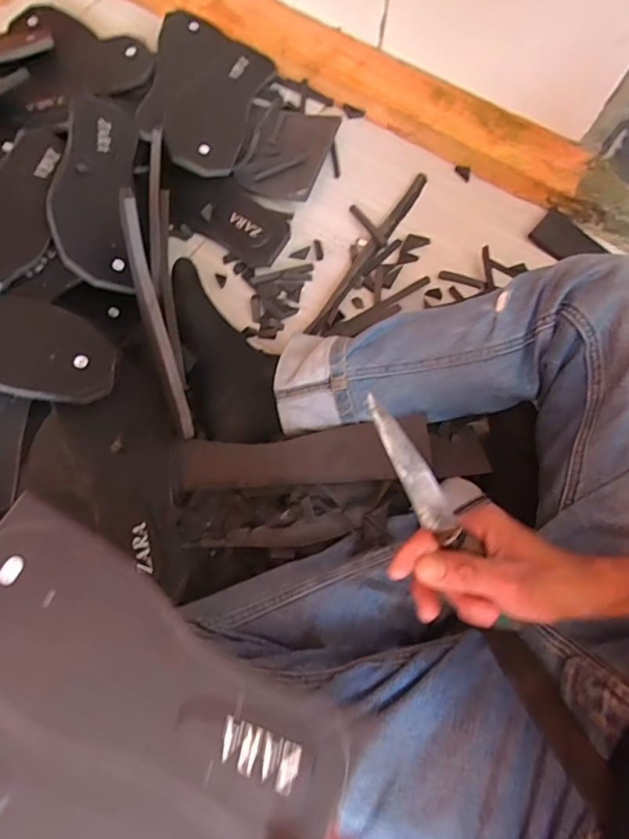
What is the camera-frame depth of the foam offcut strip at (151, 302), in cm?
47.4
